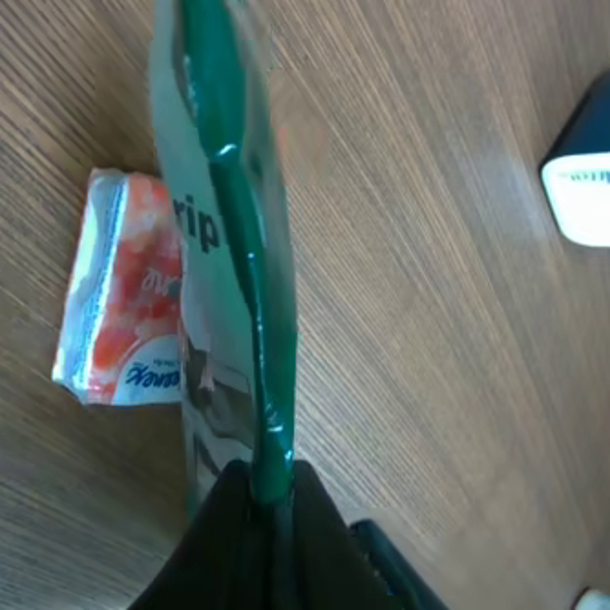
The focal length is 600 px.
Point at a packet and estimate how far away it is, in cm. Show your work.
Location: (117, 366)
Endpoints: (115, 170), (115, 404)
Span in pixels = 404 - 170 = 234 px
Physical span: about 7.4 cm
Depth = focal length * physical span / span in pixels = 600 * 7.4 / 234 = 19.0 cm
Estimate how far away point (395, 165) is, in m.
0.292
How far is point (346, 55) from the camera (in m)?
0.256
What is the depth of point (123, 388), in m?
0.191
